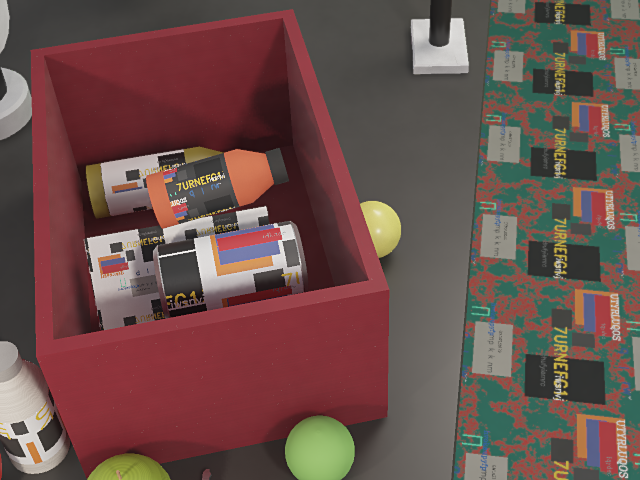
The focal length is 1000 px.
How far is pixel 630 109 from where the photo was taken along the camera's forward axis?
2.407 m

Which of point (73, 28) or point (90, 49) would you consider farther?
point (73, 28)

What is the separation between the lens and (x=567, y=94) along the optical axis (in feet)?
8.057

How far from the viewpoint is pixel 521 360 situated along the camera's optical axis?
191.2 cm

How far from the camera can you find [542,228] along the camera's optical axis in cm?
214.8

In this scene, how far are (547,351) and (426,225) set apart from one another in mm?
989

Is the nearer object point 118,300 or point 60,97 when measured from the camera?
point 118,300

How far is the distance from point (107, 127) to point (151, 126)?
0.045 meters

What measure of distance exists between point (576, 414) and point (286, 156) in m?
0.976

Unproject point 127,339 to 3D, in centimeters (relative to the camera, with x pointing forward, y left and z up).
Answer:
(71.9, 13.9, -7.2)

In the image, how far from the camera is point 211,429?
82.2 centimetres

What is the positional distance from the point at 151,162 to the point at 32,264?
0.517 ft

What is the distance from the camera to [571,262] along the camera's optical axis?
2078mm

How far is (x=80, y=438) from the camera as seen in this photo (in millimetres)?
793

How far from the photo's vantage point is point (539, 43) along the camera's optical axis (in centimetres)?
260.4

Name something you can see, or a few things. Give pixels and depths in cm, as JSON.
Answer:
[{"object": "bottle", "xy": [213, 185], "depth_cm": 83.7}]

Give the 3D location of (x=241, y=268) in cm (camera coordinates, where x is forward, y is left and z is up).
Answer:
(81.2, 6.4, -2.3)

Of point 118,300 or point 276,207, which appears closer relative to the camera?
point 118,300
